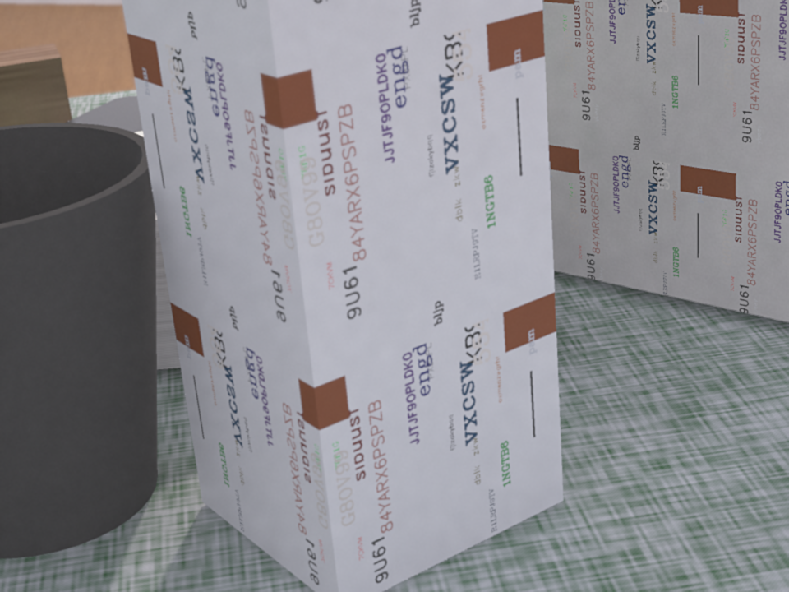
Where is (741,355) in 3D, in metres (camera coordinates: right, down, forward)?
(0.101, 0.017, 0.407)

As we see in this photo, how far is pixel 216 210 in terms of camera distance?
0.30 m

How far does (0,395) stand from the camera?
316mm

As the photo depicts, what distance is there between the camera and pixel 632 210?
44.0 cm

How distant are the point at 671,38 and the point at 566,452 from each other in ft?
0.42

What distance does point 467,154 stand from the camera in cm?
29.3

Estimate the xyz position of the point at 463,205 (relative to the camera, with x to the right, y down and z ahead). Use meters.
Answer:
(0.015, -0.019, 0.297)

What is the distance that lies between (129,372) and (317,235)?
0.272 feet

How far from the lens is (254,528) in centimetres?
33.4

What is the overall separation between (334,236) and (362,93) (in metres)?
0.03

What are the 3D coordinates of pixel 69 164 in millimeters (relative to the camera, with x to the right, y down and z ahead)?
(-85, -35, 369)

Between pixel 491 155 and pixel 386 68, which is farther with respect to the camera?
pixel 491 155

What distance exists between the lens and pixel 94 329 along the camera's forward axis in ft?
1.05

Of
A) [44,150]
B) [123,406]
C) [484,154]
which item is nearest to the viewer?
[484,154]

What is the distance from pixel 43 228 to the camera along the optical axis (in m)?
0.30

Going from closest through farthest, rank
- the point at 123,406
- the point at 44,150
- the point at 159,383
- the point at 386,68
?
the point at 386,68
the point at 123,406
the point at 44,150
the point at 159,383

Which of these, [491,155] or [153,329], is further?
[153,329]

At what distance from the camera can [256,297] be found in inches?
11.63

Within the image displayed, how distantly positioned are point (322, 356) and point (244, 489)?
61 millimetres

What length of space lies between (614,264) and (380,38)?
19.8 cm

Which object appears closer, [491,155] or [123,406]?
[491,155]

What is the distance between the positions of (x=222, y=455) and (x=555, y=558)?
8.3 centimetres

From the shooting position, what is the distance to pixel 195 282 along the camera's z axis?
0.32 meters
